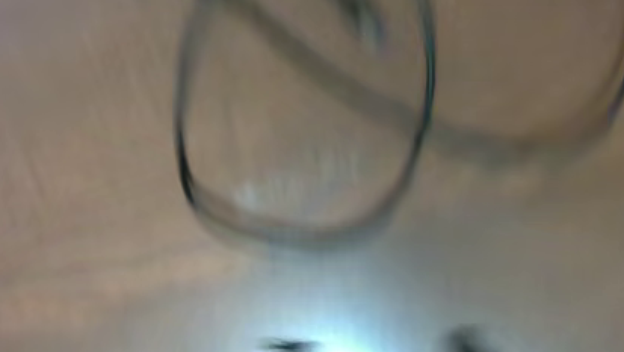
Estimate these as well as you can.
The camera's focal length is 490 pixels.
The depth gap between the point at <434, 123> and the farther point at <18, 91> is 50 millimeters.
